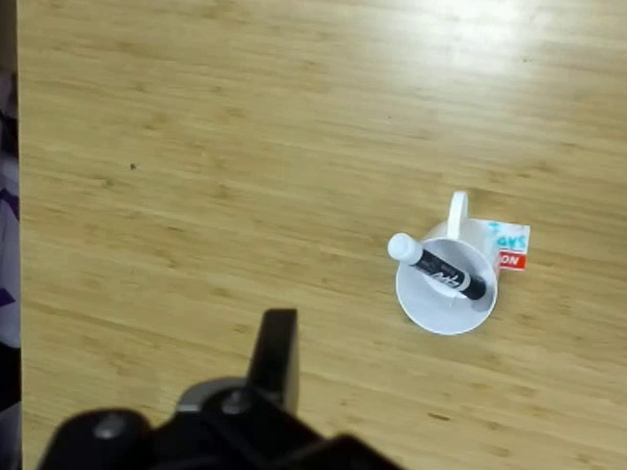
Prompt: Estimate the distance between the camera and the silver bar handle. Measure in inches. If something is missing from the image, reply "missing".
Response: missing

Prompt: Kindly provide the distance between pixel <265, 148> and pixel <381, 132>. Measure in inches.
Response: 4.1

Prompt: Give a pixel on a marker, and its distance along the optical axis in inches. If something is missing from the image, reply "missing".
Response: <443, 270>, 19.5 inches

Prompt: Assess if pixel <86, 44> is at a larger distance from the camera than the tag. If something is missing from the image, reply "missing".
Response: Yep.

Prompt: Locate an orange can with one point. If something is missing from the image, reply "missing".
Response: missing

